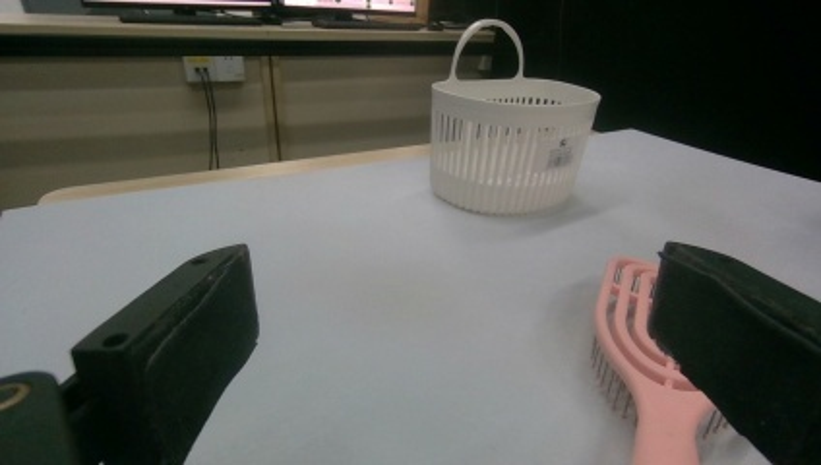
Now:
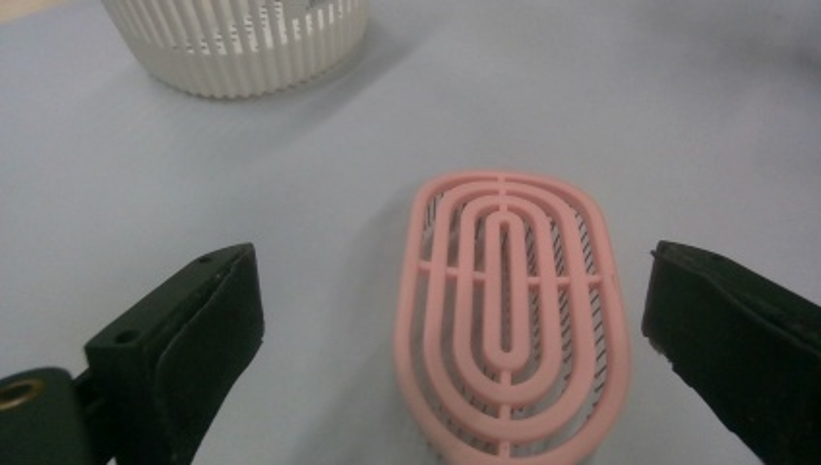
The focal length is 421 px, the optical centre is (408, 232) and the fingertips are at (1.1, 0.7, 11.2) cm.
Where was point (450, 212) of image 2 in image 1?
[632, 274]
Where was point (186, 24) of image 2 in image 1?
[469, 165]
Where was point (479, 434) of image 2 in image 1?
[652, 373]
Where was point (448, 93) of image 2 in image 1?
[628, 238]
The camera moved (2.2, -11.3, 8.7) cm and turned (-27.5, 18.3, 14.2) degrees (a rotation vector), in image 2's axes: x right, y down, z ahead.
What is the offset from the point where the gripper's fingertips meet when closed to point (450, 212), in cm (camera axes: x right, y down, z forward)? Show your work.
Match in image 1: (632, 274)
Lens distortion: small
With the camera's turn undone = (632, 274) rotated by (27.5, -18.3, -14.2) degrees = (470, 30)
Disparity in y = 30 - 212 = -182 px
Pixels from centre = 30 - 232 = -202 px
Depth = (focal length * move down - pixels from centre * move ahead) / disparity = (421 * (-11.3) - (-202) * 8.7) / (-182) = (-4757.3 - (-1757.4)) / (-182) = -2999.9 / (-182) = 16.5 cm
Right of the camera = (x - centre x) * depth / focal length = (450 - 408) * 16.5 / 421 = 1.6 cm
Down from the camera = (y - centre y) * depth / focal length = (212 - 232) * 16.5 / 421 = -0.8 cm
Offset = (right, down, depth) - fingertips = (1.6, -0.8, 16.5) - (1.1, 0.7, 11.2) = (0.5, -1.5, 5.3) cm
Between the fingers? no
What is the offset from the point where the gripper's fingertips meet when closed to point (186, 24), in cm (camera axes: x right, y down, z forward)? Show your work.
Match in image 1: (469, 165)
Lens distortion: small
With the camera's turn undone = (469, 165) rotated by (27.5, -18.3, -14.2) degrees = (277, -81)
Disparity in y = -81 - 24 = -105 px
Pixels from centre = -81 - 232 = -313 px
Depth = (focal length * move down - pixels from centre * move ahead) / disparity = (421 * (-11.3) - (-313) * 8.7) / (-105) = (-4757.3 - (-2723.1)) / (-105) = -2034.2 / (-105) = 19.4 cm
Right of the camera ~ -10.4 cm
Down from the camera ~ -9.7 cm
Offset = (right, down, depth) - fingertips = (-10.4, -9.7, 19.4) - (1.1, 0.7, 11.2) = (-11.5, -10.4, 8.2) cm
Between the fingers? no
